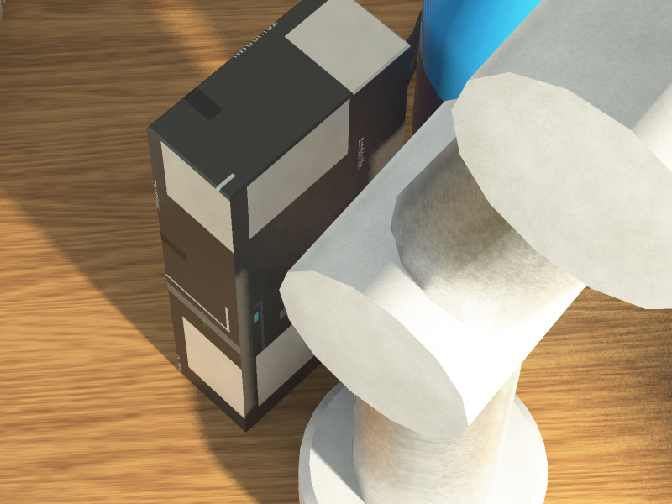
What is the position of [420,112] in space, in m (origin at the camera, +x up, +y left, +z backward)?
(0.049, -0.030, -0.701)

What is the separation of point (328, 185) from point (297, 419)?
0.14 metres

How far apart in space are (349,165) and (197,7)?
22.5 centimetres

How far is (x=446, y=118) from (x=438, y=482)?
0.15 metres

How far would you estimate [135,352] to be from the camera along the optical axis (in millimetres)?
791

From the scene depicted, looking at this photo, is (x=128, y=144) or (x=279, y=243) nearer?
(x=279, y=243)

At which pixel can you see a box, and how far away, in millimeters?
(269,189), 632 millimeters

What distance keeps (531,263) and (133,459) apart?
1.004ft

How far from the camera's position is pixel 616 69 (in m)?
0.41

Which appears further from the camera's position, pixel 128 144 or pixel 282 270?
pixel 128 144

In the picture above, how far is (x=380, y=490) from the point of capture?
0.70 meters

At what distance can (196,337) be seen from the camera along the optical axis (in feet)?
2.42

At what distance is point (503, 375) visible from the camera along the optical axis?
57.6 cm

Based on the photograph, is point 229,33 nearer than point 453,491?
No

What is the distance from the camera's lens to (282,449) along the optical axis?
30.39 inches

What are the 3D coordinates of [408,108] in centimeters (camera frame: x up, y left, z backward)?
(6.1, -3.1, -84.7)

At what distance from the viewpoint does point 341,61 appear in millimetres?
639

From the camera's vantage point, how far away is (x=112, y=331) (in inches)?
31.31
